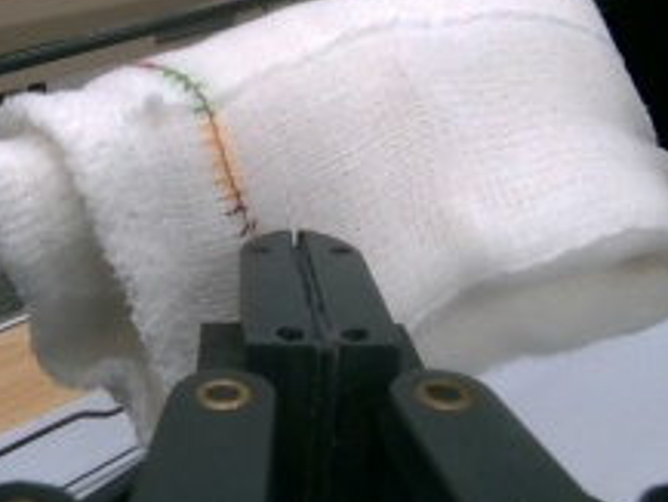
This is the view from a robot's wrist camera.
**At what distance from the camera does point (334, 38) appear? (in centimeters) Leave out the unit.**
12.4

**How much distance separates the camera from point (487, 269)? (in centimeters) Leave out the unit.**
10.9

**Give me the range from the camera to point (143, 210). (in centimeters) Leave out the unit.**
8.9

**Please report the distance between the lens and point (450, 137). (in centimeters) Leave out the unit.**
12.2

